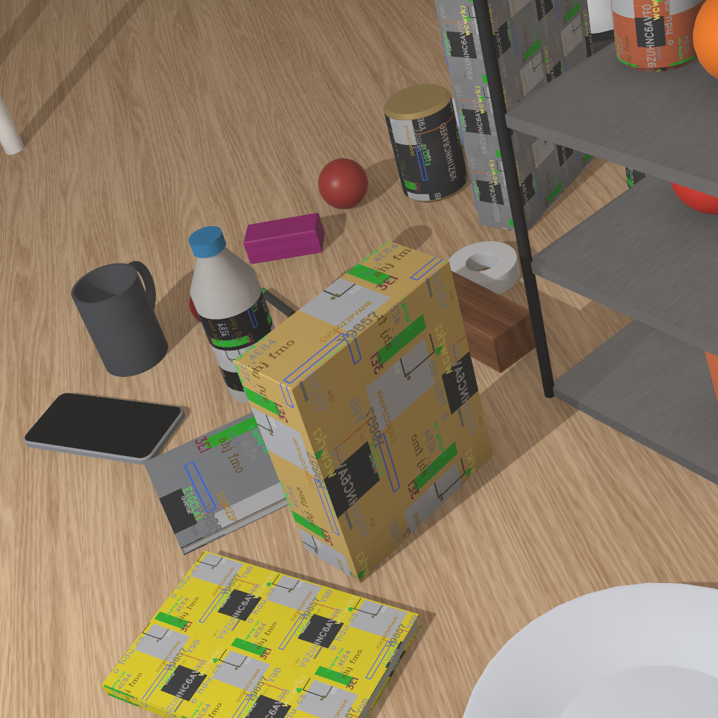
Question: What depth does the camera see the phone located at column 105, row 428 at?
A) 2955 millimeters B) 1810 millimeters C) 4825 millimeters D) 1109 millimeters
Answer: D) 1109 millimeters

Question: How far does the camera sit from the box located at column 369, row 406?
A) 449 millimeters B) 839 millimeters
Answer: B) 839 millimeters

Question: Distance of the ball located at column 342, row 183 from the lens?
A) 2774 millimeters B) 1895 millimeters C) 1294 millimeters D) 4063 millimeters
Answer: C) 1294 millimeters

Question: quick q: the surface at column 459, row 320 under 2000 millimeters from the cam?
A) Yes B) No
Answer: A) Yes

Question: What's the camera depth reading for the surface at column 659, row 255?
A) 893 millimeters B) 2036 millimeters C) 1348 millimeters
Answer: A) 893 millimeters

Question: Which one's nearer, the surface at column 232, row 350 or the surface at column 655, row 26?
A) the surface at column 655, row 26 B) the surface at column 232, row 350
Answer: A) the surface at column 655, row 26

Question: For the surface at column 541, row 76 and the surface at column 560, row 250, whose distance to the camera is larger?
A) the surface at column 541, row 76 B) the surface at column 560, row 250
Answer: A) the surface at column 541, row 76

